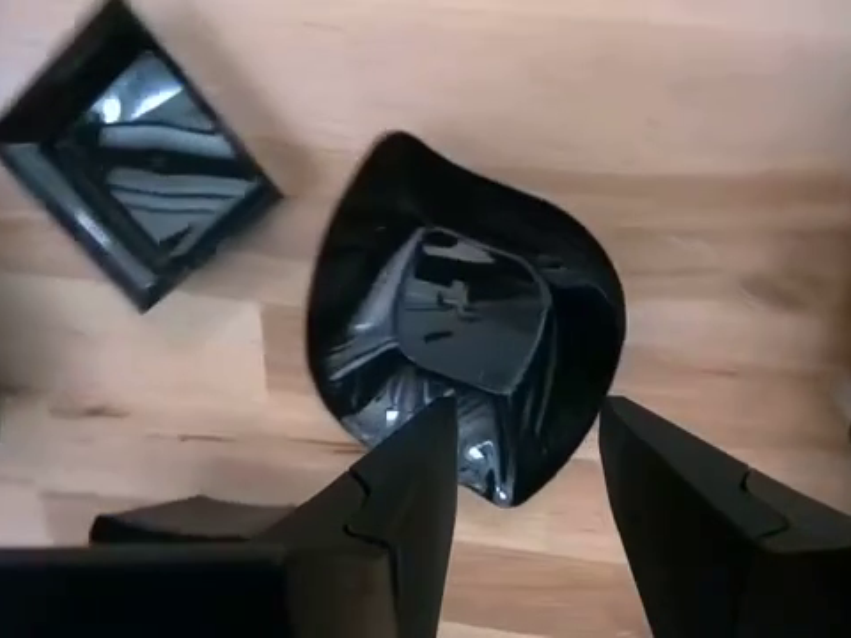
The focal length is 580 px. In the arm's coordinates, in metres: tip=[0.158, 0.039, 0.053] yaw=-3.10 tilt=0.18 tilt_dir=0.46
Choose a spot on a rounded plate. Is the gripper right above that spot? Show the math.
Rounded plate: pixel (463, 328)
Spot straight below the gripper: (556, 284)
Error right in the picture ≈ -0.024 m
Error up in the picture ≈ -0.005 m
Picture right, in the arm's axes = (cos(yaw), sin(yaw)) = (cos(-3.10), sin(-3.10)) = (-0.999, -0.042)
Picture up, in the arm's axes = (-sin(yaw), cos(yaw)) = (0.042, -0.999)
Move = error right × picture right + error up × picture up = -0.024 × (-0.999, -0.042) + (-0.005) × (0.042, -0.999) = (0.024, 0.006) m
Target = tip + move = (0.158, 0.039) + (0.024, 0.006) = (0.182, 0.045) m
Length of the move = √(0.024² + 0.006²) = 0.025 m
Lined up (within 0.02 m)? 0.025 ≥ 0.02, so no
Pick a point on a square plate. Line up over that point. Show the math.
Square plate: pixel (135, 151)
Spot straight below the gripper: (556, 284)
Error right in the picture ≈ -0.125 m
Error up in the picture ≈ 0.038 m
Picture right, in the arm's axes = (cos(yaw), sin(yaw)) = (cos(-3.10), sin(-3.10)) = (-0.999, -0.042)
Picture up, in the arm's axes = (-sin(yaw), cos(yaw)) = (0.042, -0.999)
Move = error right × picture right + error up × picture up = -0.125 × (-0.999, -0.042) + 0.038 × (0.042, -0.999) = (0.126, -0.033) m
Target = tip + move = (0.158, 0.039) + (0.126, -0.033) = (0.284, 0.006) m
Length of the move = √(0.126² + (-0.033)²) = 0.130 m
Lined up before the move (within 0.02 m)? 0.130 ≥ 0.02, so no
